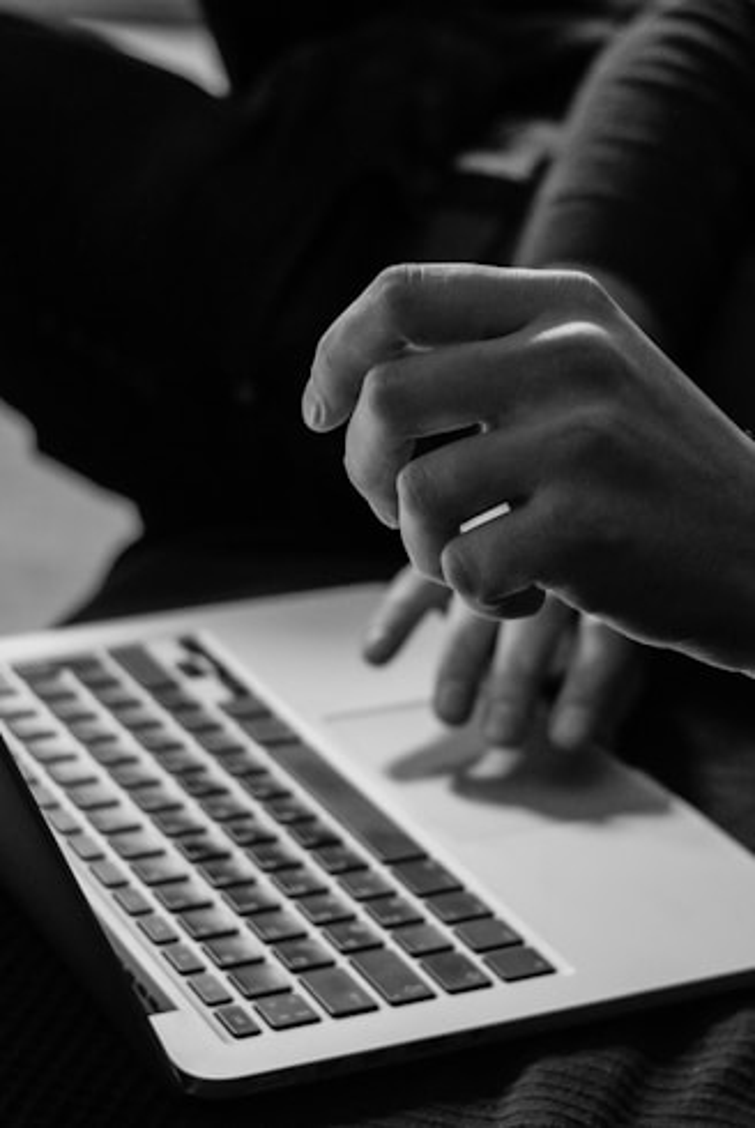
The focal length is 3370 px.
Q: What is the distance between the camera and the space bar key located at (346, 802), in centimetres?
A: 132.3 cm
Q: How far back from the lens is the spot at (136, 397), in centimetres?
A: 171.7 cm
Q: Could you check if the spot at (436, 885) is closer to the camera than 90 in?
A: Yes
